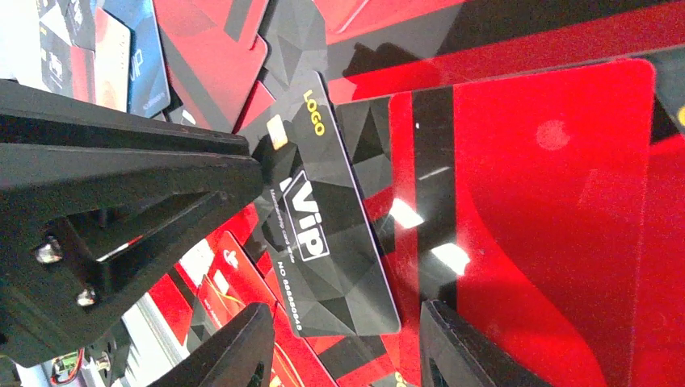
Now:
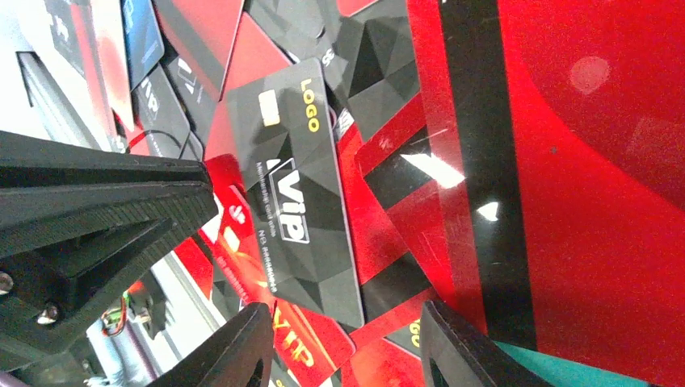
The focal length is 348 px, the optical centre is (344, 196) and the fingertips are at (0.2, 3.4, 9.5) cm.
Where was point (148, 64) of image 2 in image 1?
[149, 111]
